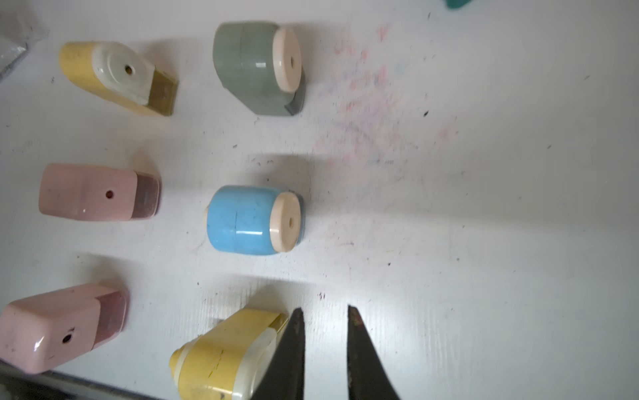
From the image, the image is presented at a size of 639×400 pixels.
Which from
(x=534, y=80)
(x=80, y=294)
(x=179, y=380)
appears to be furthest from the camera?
(x=80, y=294)

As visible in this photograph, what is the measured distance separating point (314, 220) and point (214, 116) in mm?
179

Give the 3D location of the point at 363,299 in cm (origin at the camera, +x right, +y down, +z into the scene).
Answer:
(4.2, 9.9, 23.1)

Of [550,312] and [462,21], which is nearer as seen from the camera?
[550,312]

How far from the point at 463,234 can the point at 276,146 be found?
0.218 meters

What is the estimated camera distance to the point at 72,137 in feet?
1.067

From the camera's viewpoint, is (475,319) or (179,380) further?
(475,319)

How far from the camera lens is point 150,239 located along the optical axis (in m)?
0.285

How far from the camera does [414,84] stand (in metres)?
0.243

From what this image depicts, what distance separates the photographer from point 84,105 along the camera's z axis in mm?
327

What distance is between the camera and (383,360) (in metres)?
0.223

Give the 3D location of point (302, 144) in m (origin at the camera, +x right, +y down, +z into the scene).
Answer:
(-0.023, -0.057, 0.259)

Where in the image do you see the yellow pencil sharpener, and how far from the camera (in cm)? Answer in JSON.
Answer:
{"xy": [225, 353], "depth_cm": 17.9}

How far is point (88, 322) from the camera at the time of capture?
24.7 cm

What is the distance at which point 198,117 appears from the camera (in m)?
0.289

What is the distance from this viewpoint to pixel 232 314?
0.239 m

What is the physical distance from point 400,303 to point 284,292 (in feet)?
0.402

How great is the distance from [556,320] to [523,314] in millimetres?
27
